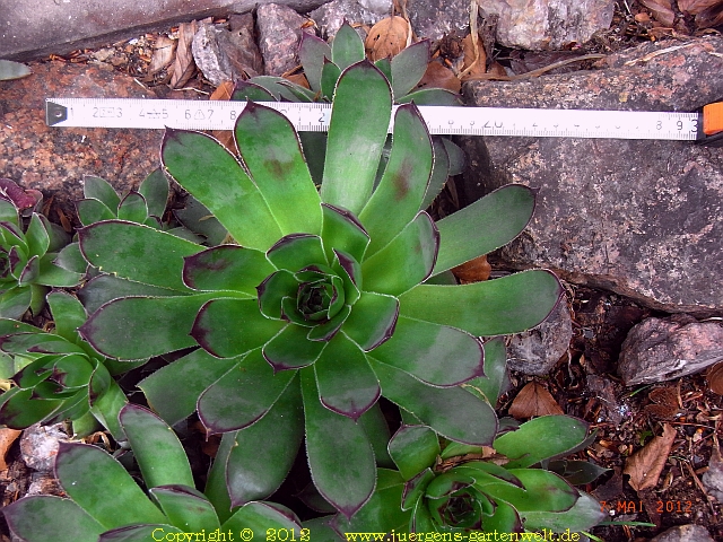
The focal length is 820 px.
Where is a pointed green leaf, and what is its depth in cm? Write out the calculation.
Location: (486, 303)
Opposite edges: (399, 309), (558, 298)
Size in the image = √((558 − 399)² + (309 − 298)²) = 159 px
True size ≈ 6.5 cm
Depth = focal length × true size / size in the image = 820 × 6.5 / 159 = 33.5 cm
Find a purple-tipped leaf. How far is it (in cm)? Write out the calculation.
Location: (346, 378)
Opposite edges: (332, 339), (358, 417)
Size in the image = √((358 − 332)² + (417 − 339)²) = 82 px
True size ≈ 3.1 cm
Depth = focal length × true size / size in the image = 820 × 3.1 / 82 = 31.0 cm
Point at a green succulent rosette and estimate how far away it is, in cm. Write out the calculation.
Location: (313, 295)
Opposite edges: (83, 325), (550, 274)
Size in the image = √((550 − 83)² + (325 − 274)²) = 470 px
True size ≈ 18.9 cm
Depth = focal length × true size / size in the image = 820 × 18.9 / 470 = 33.0 cm
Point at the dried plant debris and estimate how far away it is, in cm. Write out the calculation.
Location: (650, 461)
Opposite edges: (632, 487), (672, 427)
Size in the image = √((672 − 632)² + (487 − 427)²) = 72 px
True size ≈ 3.8 cm
Depth = focal length × true size / size in the image = 820 × 3.8 / 72 = 43.3 cm
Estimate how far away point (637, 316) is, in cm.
44.4
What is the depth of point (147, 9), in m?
0.471
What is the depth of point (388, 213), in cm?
33.8
